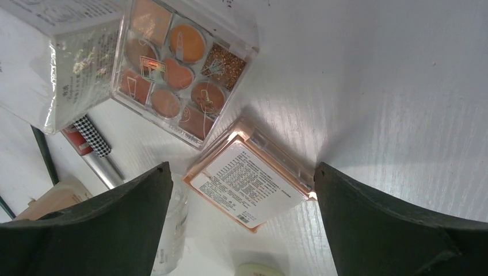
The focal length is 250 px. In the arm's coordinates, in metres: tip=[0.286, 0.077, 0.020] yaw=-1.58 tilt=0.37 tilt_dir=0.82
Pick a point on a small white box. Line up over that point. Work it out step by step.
Small white box: at (60, 33)
Where the gripper would land: (243, 166)
Error right in the picture ≈ -0.063 m
Error up in the picture ≈ 0.079 m
Picture right, in the arm's axes = (cos(yaw), sin(yaw)) = (cos(-1.58), sin(-1.58)) = (-0.009, -1.000)
Picture up, in the arm's axes = (-sin(yaw), cos(yaw)) = (1.000, -0.009)
Move = error right × picture right + error up × picture up = -0.063 × (-0.009, -1.000) + 0.079 × (1.000, -0.009) = (0.080, 0.062) m
Target = tip + move = (0.286, 0.077) + (0.080, 0.062) = (0.366, 0.139) m
Distance to move = √(0.080² + 0.062²) = 0.101 m
Lined up before moving (within 0.02 m)? 0.101 ≥ 0.02, so no
